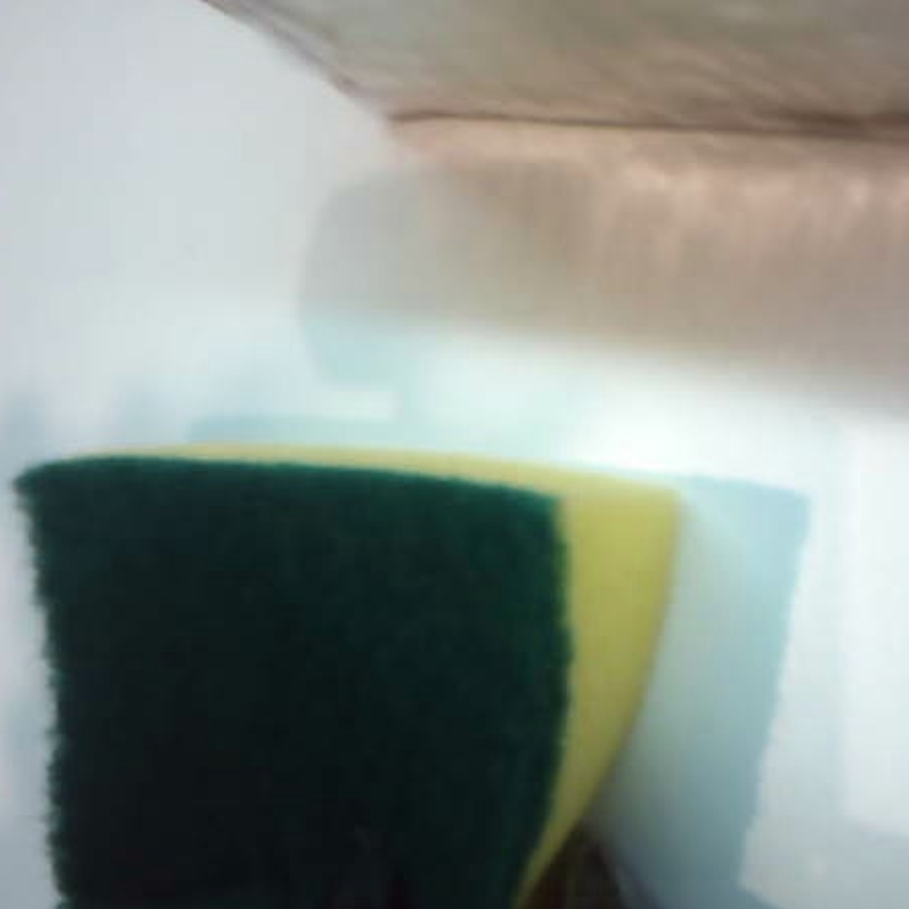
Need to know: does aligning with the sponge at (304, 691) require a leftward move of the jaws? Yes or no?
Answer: Yes.
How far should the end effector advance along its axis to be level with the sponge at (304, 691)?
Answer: 1.1 cm.
